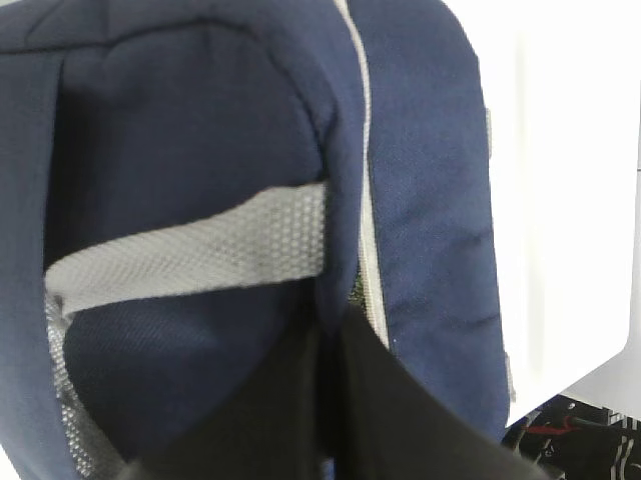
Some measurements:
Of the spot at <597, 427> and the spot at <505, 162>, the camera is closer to the spot at <505, 162>.
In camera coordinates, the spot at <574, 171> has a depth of 587 mm.
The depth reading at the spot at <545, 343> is 584 mm.
